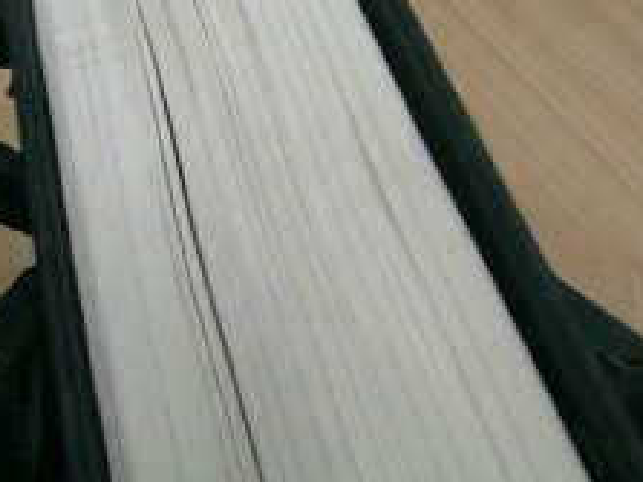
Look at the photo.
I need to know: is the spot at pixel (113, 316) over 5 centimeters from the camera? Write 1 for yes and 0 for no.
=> 1
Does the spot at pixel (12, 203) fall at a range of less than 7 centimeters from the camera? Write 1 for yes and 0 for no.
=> 0
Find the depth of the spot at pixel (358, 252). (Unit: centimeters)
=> 7.6
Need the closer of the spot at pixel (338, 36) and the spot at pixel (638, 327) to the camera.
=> spot at pixel (338, 36)
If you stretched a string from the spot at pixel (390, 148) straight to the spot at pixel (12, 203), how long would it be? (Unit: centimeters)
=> 11.7
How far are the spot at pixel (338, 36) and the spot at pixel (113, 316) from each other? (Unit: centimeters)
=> 5.2
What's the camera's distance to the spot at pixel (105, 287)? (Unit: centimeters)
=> 6.7
